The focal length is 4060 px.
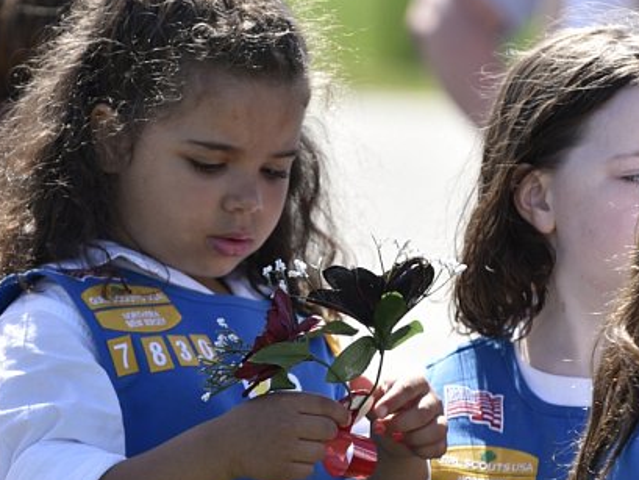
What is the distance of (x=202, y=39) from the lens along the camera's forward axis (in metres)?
5.26

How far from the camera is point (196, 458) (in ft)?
15.7

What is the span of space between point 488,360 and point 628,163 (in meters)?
0.34

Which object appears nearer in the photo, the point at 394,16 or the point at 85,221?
the point at 85,221

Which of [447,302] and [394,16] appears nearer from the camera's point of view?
[447,302]

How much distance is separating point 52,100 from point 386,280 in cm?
84

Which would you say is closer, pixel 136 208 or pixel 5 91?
pixel 136 208

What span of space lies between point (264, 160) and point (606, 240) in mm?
565

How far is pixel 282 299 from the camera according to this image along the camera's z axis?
4832 mm

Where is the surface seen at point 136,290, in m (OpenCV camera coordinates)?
(-0.24, 0.07, 5.30)

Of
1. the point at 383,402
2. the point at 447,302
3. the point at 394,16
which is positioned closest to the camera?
the point at 383,402

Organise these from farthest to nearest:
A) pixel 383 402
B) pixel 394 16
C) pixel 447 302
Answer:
pixel 394 16 > pixel 447 302 > pixel 383 402

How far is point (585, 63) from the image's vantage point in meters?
5.75

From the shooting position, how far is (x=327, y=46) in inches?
227

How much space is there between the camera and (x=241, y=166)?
525cm

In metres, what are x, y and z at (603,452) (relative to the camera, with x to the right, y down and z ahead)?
(0.33, 0.25, 4.76)

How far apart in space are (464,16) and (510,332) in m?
5.14

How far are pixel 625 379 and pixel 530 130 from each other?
3.61ft

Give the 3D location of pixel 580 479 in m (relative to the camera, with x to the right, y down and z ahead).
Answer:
(0.31, 0.28, 4.84)

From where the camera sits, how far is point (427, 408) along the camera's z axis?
5110 millimetres

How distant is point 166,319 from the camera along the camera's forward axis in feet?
17.3

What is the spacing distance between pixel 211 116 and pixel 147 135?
119mm

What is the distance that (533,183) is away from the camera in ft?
18.9
